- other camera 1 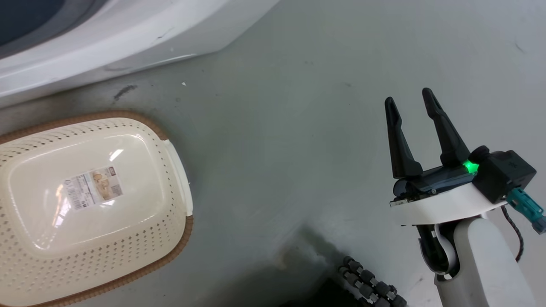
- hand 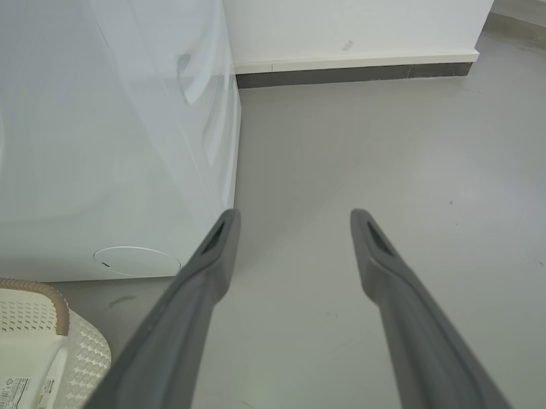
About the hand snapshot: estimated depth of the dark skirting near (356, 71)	0.787 m
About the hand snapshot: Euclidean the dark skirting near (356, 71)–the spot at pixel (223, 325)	0.744 m
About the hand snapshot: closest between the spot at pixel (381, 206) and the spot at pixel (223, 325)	The spot at pixel (223, 325)
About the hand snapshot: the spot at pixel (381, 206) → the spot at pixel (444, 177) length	0.168 m
